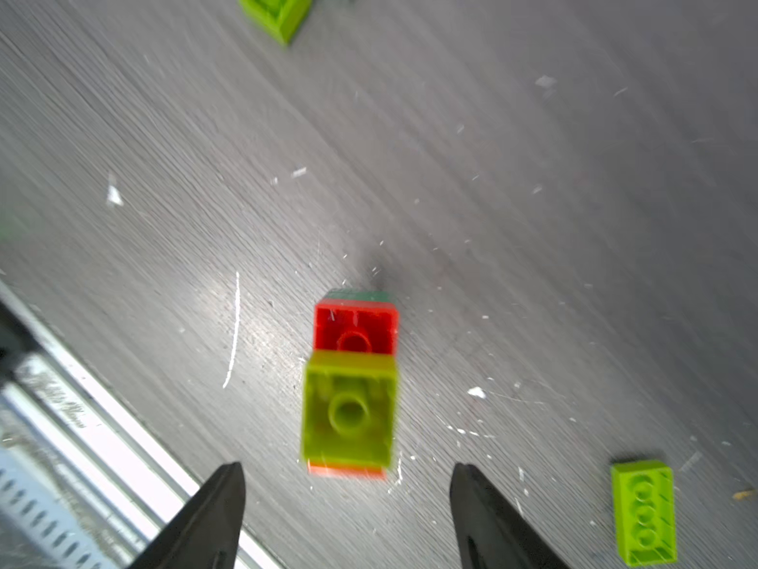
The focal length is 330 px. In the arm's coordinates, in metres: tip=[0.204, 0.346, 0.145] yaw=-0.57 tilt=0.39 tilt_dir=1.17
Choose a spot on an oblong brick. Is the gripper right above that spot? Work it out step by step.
Oblong brick: pixel (643, 512)
Where the gripper would land: (361, 450)
Gap right in the picture ≈ 0.186 m
Gap up in the picture ≈ -0.095 m
Picture right, in the arm's axes = (cos(yaw), sin(yaw)) = (cos(-0.57), sin(-0.57)) = (0.842, -0.540)
Picture up, in the arm's axes = (-sin(yaw), cos(yaw)) = (0.540, 0.842)
Move = gap right × picture right + gap up × picture up = 0.186 × (0.842, -0.540) + (-0.095) × (0.540, 0.842) = (0.105, -0.180) m
Target = tip + move = (0.204, 0.346) + (0.105, -0.180) = (0.309, 0.166) m
Distance to move = √(0.105² + (-0.180)²) = 0.208 m
Lined up (within 0.02 m)? 0.208 ≥ 0.02, so no
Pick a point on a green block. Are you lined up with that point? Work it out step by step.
Green block: pixel (349, 408)
Where the gripper would land: (361, 450)
Gap right in the picture ≈ -0.004 m
Gap up in the picture ≈ 0.012 m
Picture right, in the arm's axes = (cos(yaw), sin(yaw)) = (cos(-0.57), sin(-0.57)) = (0.842, -0.540)
Picture up, in the arm's axes = (-sin(yaw), cos(yaw)) = (0.540, 0.842)
Move = gap right × picture right + gap up × picture up = -0.004 × (0.842, -0.540) + 0.012 × (0.540, 0.842) = (0.003, 0.012) m
Target = tip + move = (0.204, 0.346) + (0.003, 0.012) = (0.207, 0.358) m
Distance to move = √(0.003² + 0.012²) = 0.012 m
Lined up (within 0.02 m)? 0.012 < 0.02, so yes
